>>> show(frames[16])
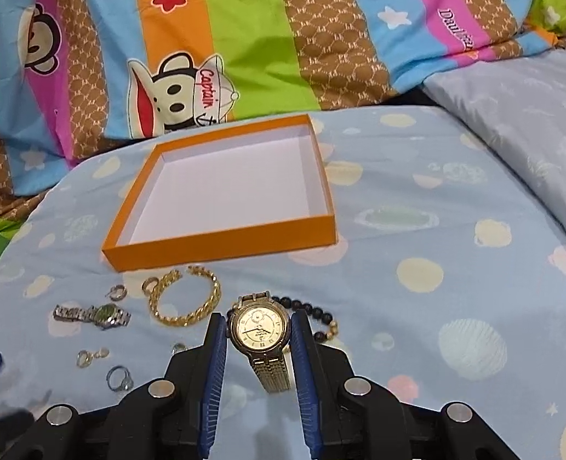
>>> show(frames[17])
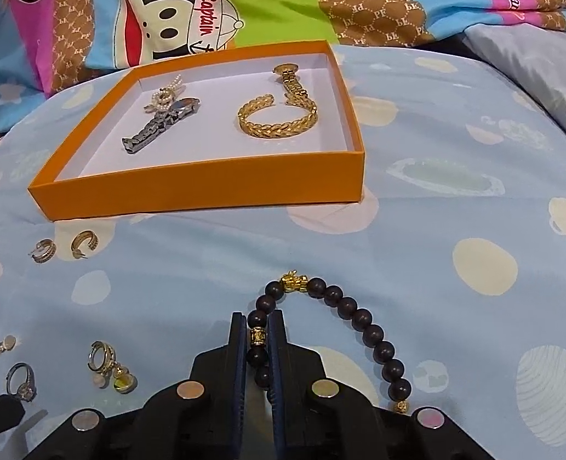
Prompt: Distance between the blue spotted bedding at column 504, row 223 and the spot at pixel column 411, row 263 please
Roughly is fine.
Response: The distance separating the blue spotted bedding at column 504, row 223 and the spot at pixel column 411, row 263 is roughly 67 mm.

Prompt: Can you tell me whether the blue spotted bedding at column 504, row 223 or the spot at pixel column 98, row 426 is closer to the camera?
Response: Of the blue spotted bedding at column 504, row 223 and the spot at pixel column 98, row 426, the camera is closer to the spot at pixel column 98, row 426.

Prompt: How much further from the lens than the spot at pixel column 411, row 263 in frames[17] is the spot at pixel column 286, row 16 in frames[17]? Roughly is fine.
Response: With the spot at pixel column 411, row 263 in frames[17] set to zero depth, the spot at pixel column 286, row 16 in frames[17] sits at 296 mm.

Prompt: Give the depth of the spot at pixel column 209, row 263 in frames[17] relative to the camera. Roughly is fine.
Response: The spot at pixel column 209, row 263 in frames[17] has a depth from the camera of 159 mm.

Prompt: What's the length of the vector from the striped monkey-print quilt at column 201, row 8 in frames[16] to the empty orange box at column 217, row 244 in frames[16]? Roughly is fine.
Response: Taking depth into account, the striped monkey-print quilt at column 201, row 8 in frames[16] and the empty orange box at column 217, row 244 in frames[16] are 525 mm apart.

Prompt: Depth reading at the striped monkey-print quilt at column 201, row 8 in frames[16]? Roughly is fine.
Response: Measured from the camera, the striped monkey-print quilt at column 201, row 8 in frames[16] is 541 mm away.

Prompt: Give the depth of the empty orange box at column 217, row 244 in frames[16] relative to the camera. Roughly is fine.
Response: Measured from the camera, the empty orange box at column 217, row 244 in frames[16] is 274 mm away.

